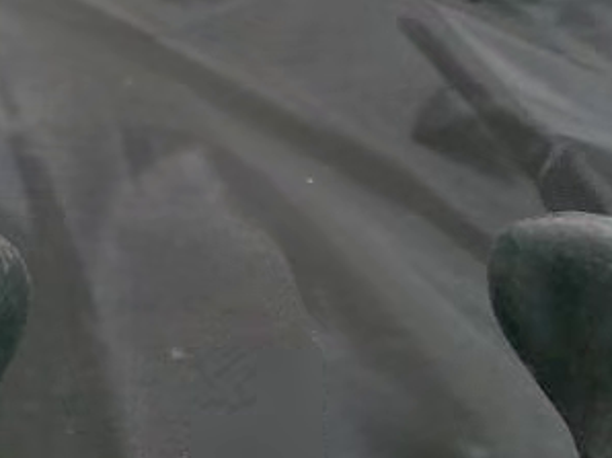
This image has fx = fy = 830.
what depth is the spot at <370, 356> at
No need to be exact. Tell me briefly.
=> From the viewpoint of this photo, the spot at <370, 356> is 21 cm away.
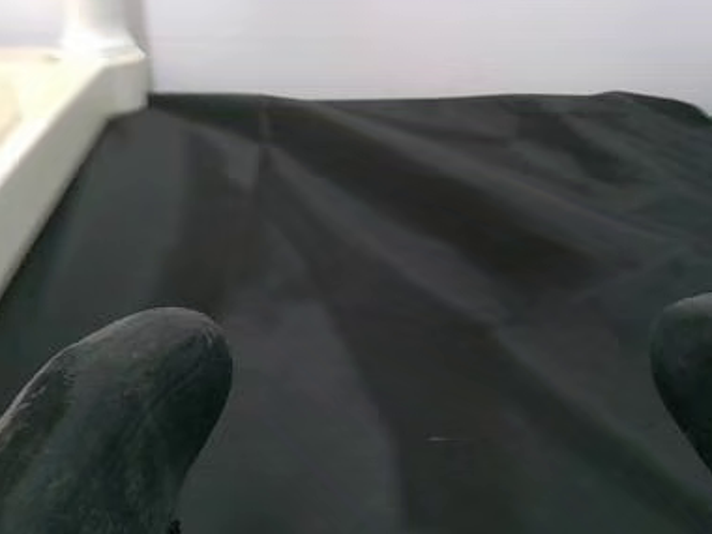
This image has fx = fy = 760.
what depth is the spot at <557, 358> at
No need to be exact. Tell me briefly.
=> From the viewpoint of this photo, the spot at <557, 358> is 25 cm away.
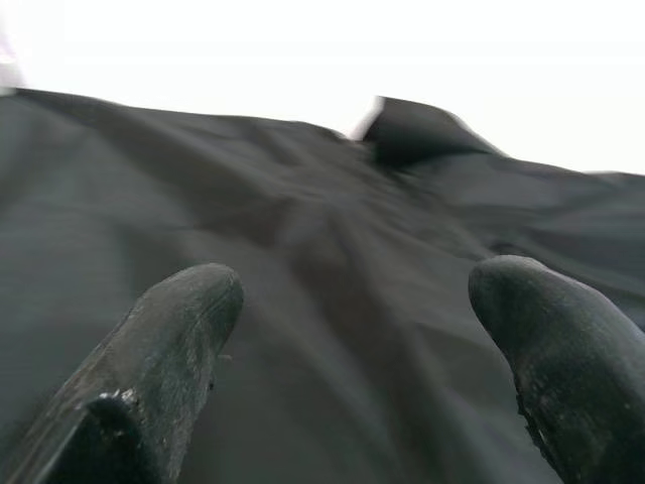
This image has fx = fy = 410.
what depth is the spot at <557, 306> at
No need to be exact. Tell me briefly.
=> From the viewpoint of this photo, the spot at <557, 306> is 7 cm away.
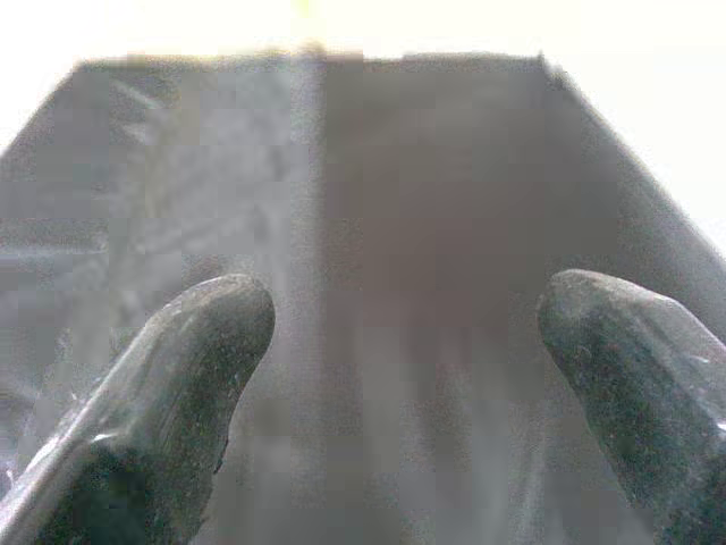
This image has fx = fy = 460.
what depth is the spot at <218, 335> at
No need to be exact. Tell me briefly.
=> From the viewpoint of this photo, the spot at <218, 335> is 7 cm away.
